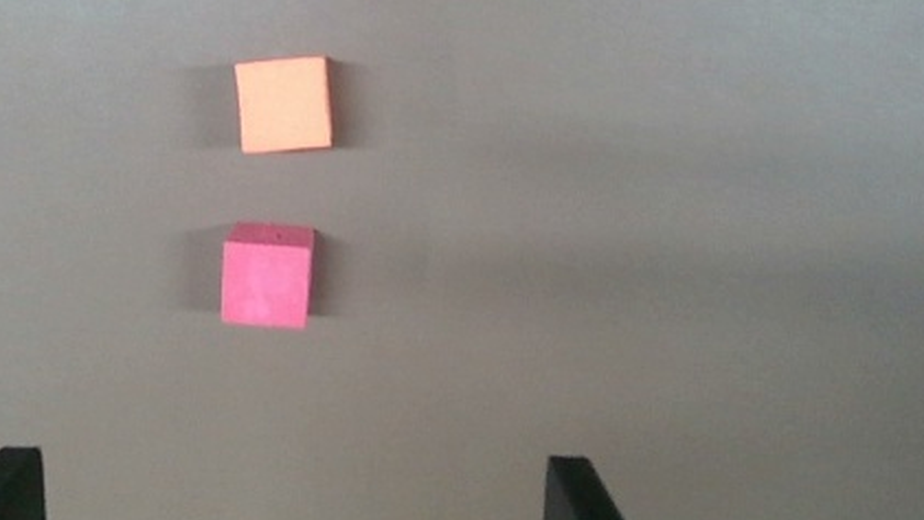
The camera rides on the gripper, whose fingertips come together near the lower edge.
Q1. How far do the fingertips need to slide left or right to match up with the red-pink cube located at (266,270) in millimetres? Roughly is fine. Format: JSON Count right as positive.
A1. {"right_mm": -48}

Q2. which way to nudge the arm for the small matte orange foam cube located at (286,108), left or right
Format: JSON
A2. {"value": "left"}

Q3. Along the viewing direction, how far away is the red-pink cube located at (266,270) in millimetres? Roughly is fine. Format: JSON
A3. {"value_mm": 596}

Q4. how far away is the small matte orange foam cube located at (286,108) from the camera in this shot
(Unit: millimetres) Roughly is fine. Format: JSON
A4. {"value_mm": 560}

